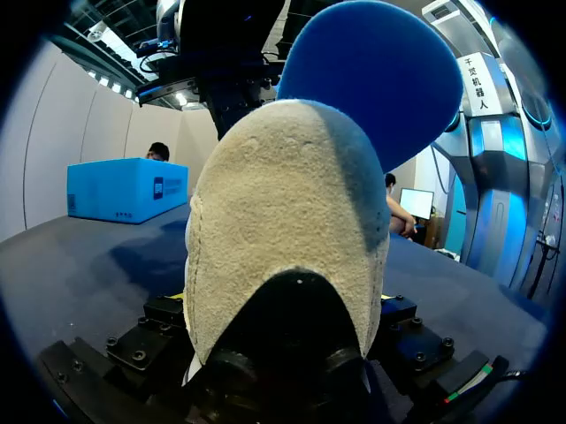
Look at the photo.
1. What's the distance to pixel (271, 150) from the camera position?
A: 0.018 metres
B: 0.032 metres
C: 0.057 metres
C
2. How far does pixel (176, 185) lie from the point of view of this shot?
A: 0.166 metres
B: 0.535 metres
C: 0.298 metres
B
3. If you stretched a string from pixel (387, 263) straight to pixel (271, 150), how long would it be?
A: 0.166 metres
B: 0.458 metres
C: 0.761 metres
D: 0.276 metres
D
4. Between pixel (387, 263) and pixel (436, 208), what's closest to the camera?
A: pixel (387, 263)
B: pixel (436, 208)
A
5. Estimate the camera's range to pixel (201, 239).
A: 0.124 metres
B: 0.029 metres
C: 0.014 metres
D: 0.060 metres
D
6. How much distance separates the camera from pixel (152, 288)?
A: 0.030 metres
B: 0.064 metres
C: 0.136 metres
D: 0.014 metres
C
7. What distance is pixel (402, 228) from the camera at?
A: 1.039 metres
B: 1.675 metres
A
